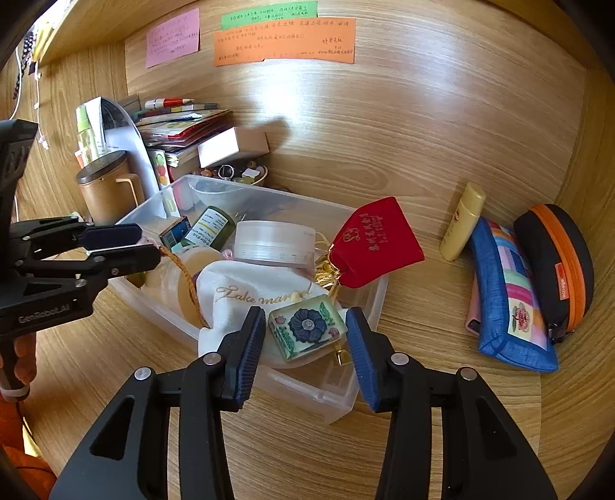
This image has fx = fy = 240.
depth offset the red pouch @ (371, 242) relative to the white cloth @ (246, 292) (mm): 29
depth offset the point at (158, 95) relative to the yellow tube @ (461, 221) (mm): 75
depth offset the point at (262, 180) relative to the point at (466, 214) (mm): 77
more distant: the point at (166, 92) or the point at (125, 347): point at (166, 92)
